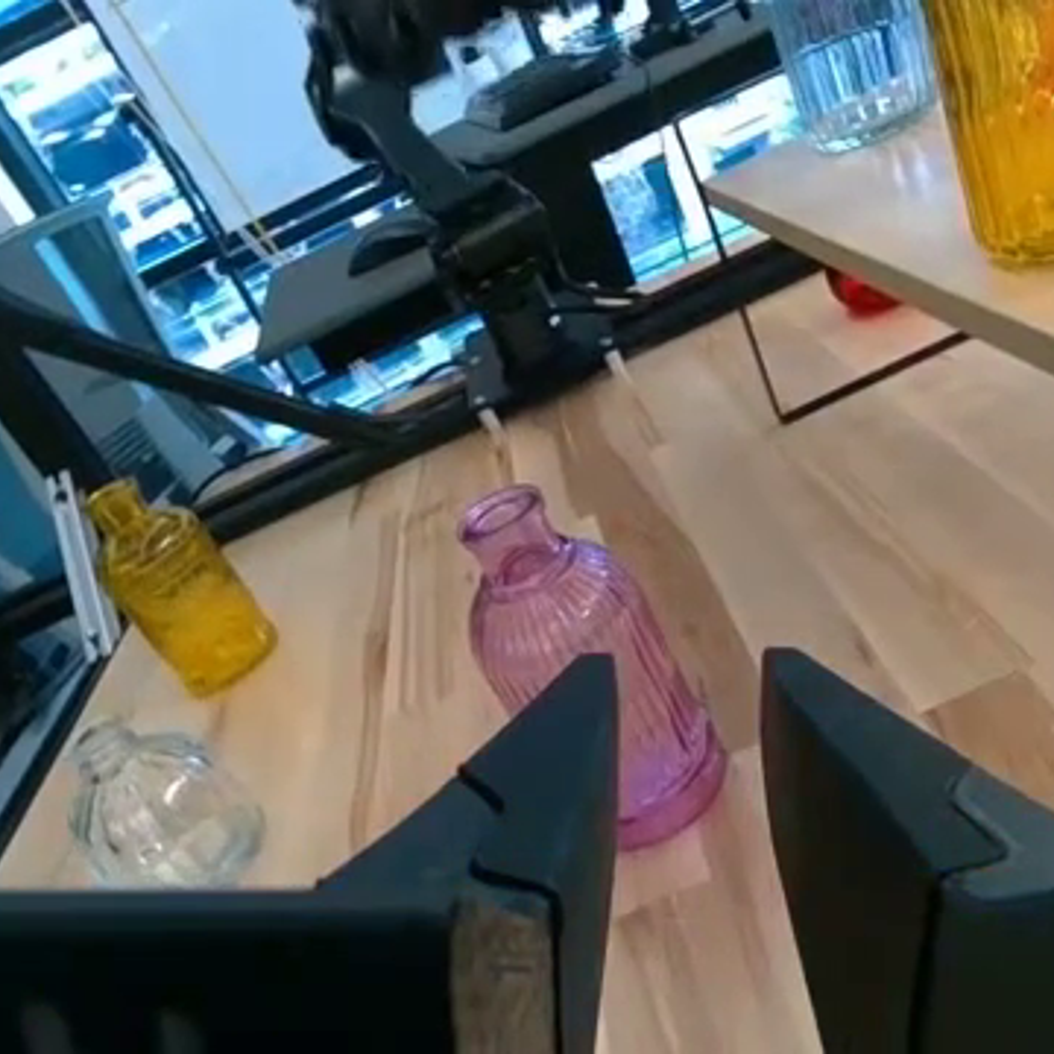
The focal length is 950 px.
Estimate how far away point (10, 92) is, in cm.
313.7
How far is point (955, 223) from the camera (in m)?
0.29
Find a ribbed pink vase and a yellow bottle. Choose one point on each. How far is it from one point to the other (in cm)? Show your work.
Ribbed pink vase: at (560, 604), depth ≈ 29.4 cm
Yellow bottle: at (168, 575), depth ≈ 53.8 cm
Gap across the image ≈ 23.4 cm
Depth gap = 53.8 − 29.4 = 24.4 cm
Total distance = √(gap across the image² + depth gap²) = √(23.4² + 24.4²) = 33.8 cm
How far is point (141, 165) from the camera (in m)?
3.24
